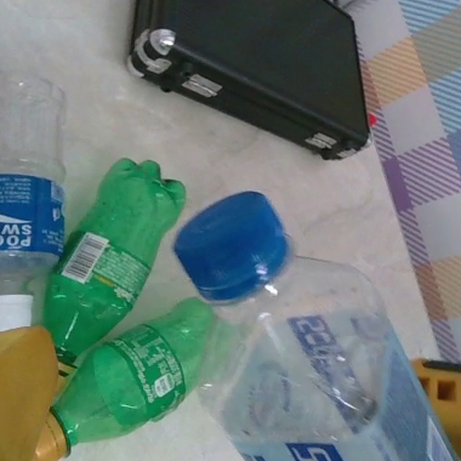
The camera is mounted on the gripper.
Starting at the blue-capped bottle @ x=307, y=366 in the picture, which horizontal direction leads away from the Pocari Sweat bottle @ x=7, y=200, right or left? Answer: right
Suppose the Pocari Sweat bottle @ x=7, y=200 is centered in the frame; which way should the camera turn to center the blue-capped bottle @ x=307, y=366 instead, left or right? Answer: right
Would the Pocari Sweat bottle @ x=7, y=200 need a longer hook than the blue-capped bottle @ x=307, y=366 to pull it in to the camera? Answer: yes
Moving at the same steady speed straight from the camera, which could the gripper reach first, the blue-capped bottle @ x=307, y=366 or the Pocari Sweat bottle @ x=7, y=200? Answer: the blue-capped bottle
